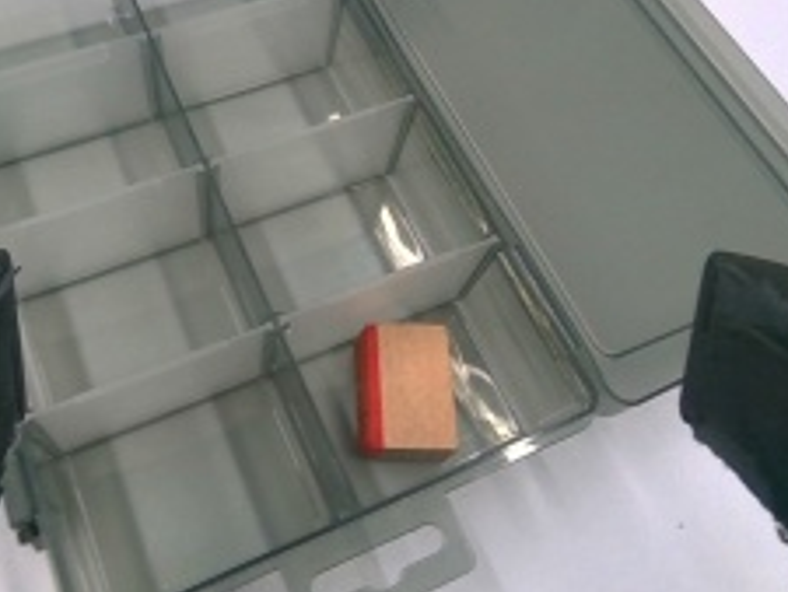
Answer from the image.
### Would the wooden block at pixel x=404, y=352 go between two walls 10 millimeters apart?
no

### Longest side of the wooden block at pixel x=404, y=352 — how long?
36 millimeters

### Estimate the true distance between the box at pixel x=464, y=190 and the wooden block at pixel x=404, y=352.
47 millimeters

### Which of these two is further from the camera: the lid at pixel x=649, y=162, the box at pixel x=464, y=190?
the lid

